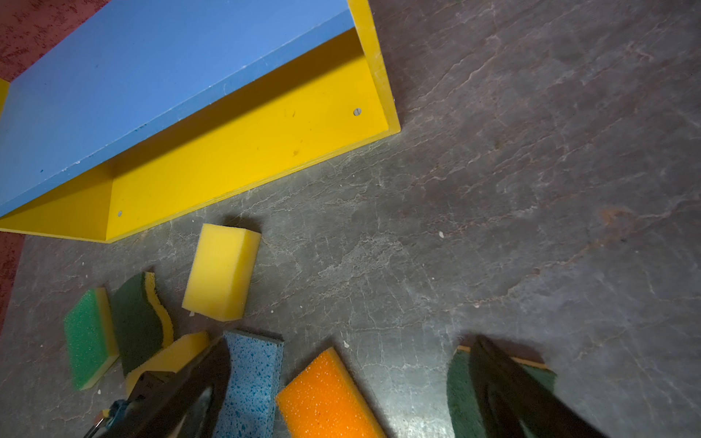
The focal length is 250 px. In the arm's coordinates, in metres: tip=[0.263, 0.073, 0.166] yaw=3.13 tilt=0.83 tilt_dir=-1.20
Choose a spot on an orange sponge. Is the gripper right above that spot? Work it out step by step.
Orange sponge: pixel (322, 405)
Going straight down, the gripper lands at: (408, 319)
Error right in the image ≈ -0.077 m
Error up in the image ≈ -0.070 m
Image right, in the arm's axes = (cos(yaw), sin(yaw)) = (cos(3.13), sin(3.13)) = (-1.000, 0.012)
Image up, in the arm's axes = (-sin(yaw), cos(yaw)) = (-0.012, -1.000)
Move = error right × image right + error up × image up = -0.077 × (-1.000, 0.012) + (-0.070) × (-0.012, -1.000) = (0.078, 0.069) m
Goal = tip + move = (0.263, 0.073) + (0.078, 0.069) = (0.341, 0.142) m
Length of the move = √(0.078² + 0.069²) = 0.104 m
Lined up (within 0.02 m)? 0.104 ≥ 0.02, so no
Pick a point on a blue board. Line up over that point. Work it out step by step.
Blue board: pixel (154, 58)
Going straight down, the gripper lands at: (408, 319)
Error right in the image ≈ -0.187 m
Error up in the image ≈ 0.208 m
Image right, in the arm's axes = (cos(yaw), sin(yaw)) = (cos(3.13), sin(3.13)) = (-1.000, 0.012)
Image up, in the arm's axes = (-sin(yaw), cos(yaw)) = (-0.012, -1.000)
Move = error right × image right + error up × image up = -0.187 × (-1.000, 0.012) + 0.208 × (-0.012, -1.000) = (0.185, -0.210) m
Goal = tip + move = (0.263, 0.073) + (0.185, -0.210) = (0.448, -0.137) m
Length of the move = √(0.185² + (-0.210)²) = 0.280 m
Already lined up (within 0.02 m)? 0.280 ≥ 0.02, so no
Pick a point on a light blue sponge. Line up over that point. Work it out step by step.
Light blue sponge: pixel (246, 414)
Going straight down, the gripper lands at: (408, 319)
Error right in the image ≈ -0.166 m
Error up in the image ≈ -0.092 m
Image right, in the arm's axes = (cos(yaw), sin(yaw)) = (cos(3.13), sin(3.13)) = (-1.000, 0.012)
Image up, in the arm's axes = (-sin(yaw), cos(yaw)) = (-0.012, -1.000)
Move = error right × image right + error up × image up = -0.166 × (-1.000, 0.012) + (-0.092) × (-0.012, -1.000) = (0.167, 0.090) m
Goal = tip + move = (0.263, 0.073) + (0.167, 0.090) = (0.430, 0.163) m
Length of the move = √(0.167² + 0.090²) = 0.190 m
Already lined up (within 0.02 m)? 0.190 ≥ 0.02, so no
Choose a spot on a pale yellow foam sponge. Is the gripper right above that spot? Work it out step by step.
Pale yellow foam sponge: pixel (227, 247)
Going straight down, the gripper lands at: (408, 319)
Error right in the image ≈ -0.199 m
Error up in the image ≈ 0.069 m
Image right, in the arm's axes = (cos(yaw), sin(yaw)) = (cos(3.13), sin(3.13)) = (-1.000, 0.012)
Image up, in the arm's axes = (-sin(yaw), cos(yaw)) = (-0.012, -1.000)
Move = error right × image right + error up × image up = -0.199 × (-1.000, 0.012) + 0.069 × (-0.012, -1.000) = (0.198, -0.071) m
Goal = tip + move = (0.263, 0.073) + (0.198, -0.071) = (0.461, 0.002) m
Length of the move = √(0.198² + (-0.071)²) = 0.210 m
Lined up (within 0.02 m)? 0.210 ≥ 0.02, so no
